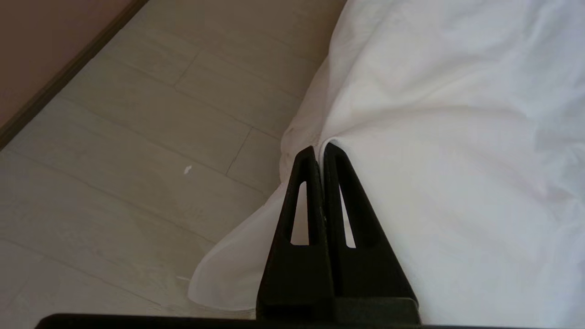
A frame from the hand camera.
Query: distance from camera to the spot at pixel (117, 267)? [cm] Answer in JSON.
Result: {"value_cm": 77.0}
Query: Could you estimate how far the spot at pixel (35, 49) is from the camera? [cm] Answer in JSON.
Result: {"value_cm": 75.1}
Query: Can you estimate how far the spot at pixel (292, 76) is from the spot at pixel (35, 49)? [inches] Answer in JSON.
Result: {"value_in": 29.5}
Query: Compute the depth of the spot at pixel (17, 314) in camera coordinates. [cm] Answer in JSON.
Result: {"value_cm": 69.0}
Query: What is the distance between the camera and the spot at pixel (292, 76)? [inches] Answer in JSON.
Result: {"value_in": 44.0}
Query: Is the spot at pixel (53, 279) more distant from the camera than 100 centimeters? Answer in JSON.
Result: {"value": false}
